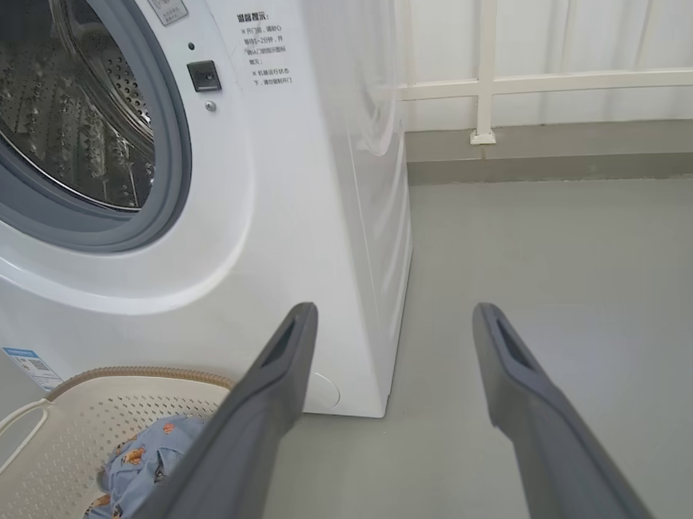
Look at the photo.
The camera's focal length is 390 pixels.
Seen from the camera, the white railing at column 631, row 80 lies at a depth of 35.4 in.
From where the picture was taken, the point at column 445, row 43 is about 39.1 in away.
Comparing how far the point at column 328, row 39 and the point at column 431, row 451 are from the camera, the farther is the point at column 431, row 451.
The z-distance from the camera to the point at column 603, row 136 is 40.3 in.
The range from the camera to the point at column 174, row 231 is 16.2 in.
